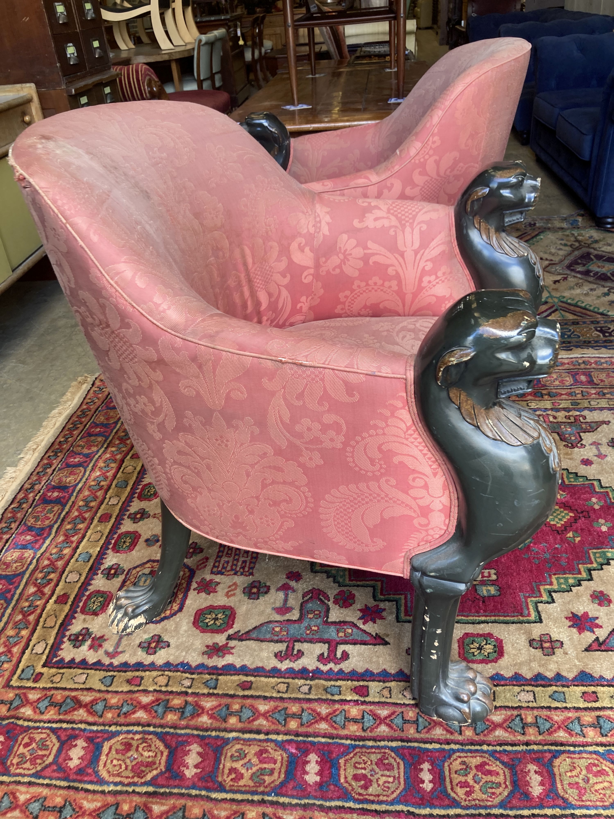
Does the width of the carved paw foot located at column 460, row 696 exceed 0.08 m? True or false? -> true
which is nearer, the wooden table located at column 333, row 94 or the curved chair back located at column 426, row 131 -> curved chair back
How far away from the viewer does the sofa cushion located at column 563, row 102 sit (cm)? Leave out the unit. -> 388.7
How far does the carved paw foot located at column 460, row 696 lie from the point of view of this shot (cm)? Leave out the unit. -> 151.5
